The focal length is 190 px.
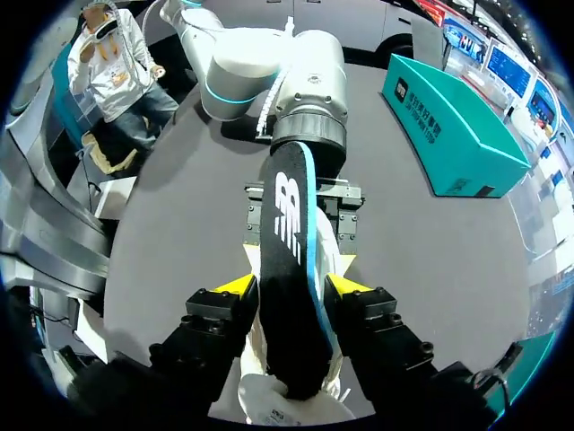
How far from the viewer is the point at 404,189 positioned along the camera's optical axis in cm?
28.5

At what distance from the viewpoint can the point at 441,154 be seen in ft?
0.806

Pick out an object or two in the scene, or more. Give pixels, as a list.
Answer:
- insole (291, 270)

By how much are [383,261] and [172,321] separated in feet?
1.018

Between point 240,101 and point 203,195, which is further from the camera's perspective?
point 203,195

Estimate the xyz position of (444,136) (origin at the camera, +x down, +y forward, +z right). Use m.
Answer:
(-0.121, 0.229, 0.261)

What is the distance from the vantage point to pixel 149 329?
0.605 feet

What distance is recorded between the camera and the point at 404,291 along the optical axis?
0.207 m

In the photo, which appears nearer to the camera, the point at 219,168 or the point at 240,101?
the point at 240,101

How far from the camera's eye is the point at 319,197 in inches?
7.69

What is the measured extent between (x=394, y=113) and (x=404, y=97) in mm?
68

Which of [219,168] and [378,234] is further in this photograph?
[219,168]

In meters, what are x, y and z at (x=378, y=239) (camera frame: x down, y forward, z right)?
(0.046, 0.247, 0.123)

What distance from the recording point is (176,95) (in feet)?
5.908

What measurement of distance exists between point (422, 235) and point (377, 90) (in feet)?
1.523

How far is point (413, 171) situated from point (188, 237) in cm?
40.9

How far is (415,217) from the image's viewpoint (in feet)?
0.848

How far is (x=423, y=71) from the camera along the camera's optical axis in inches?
13.60
